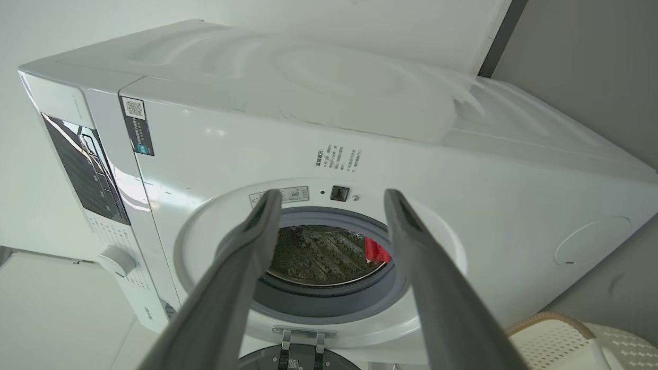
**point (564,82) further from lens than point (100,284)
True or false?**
False

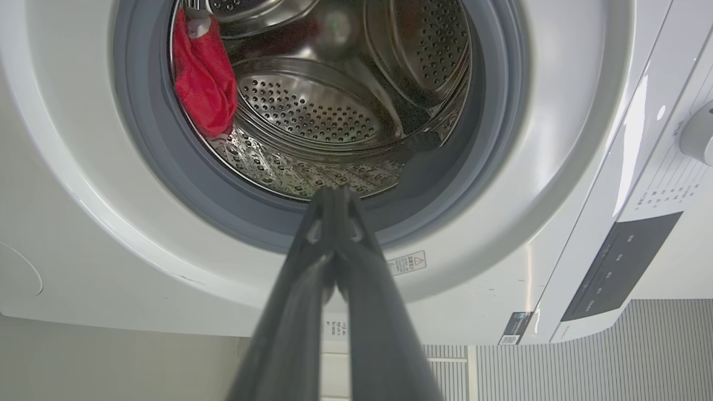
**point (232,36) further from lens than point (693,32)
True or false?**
True

